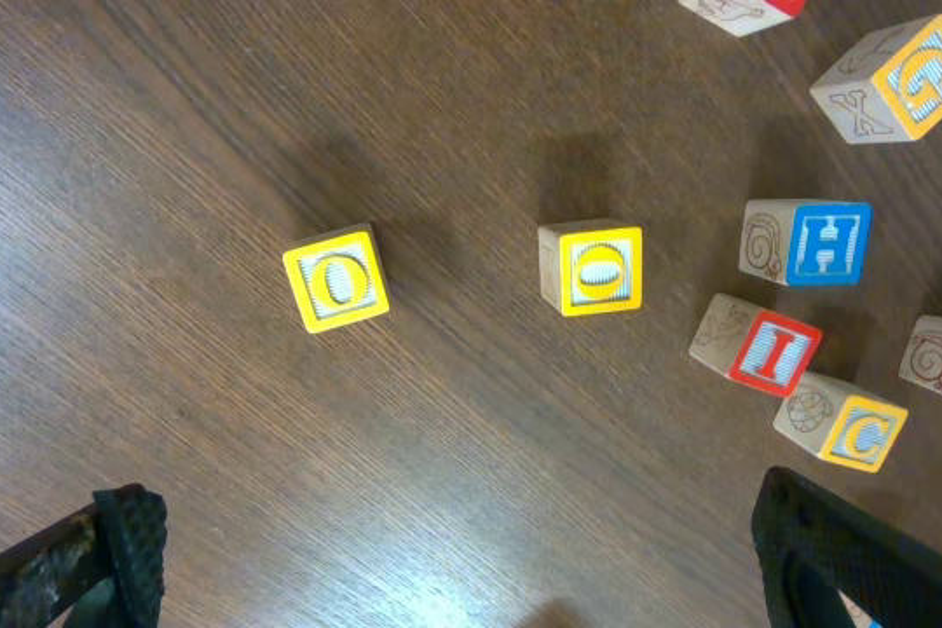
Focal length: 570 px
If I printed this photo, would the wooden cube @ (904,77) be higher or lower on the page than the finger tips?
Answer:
higher
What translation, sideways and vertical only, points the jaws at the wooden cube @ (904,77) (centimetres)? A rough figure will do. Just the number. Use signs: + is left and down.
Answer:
(-16, -6)
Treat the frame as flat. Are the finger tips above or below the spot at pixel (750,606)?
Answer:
above
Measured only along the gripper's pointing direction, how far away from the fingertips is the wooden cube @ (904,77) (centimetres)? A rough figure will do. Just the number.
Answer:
14
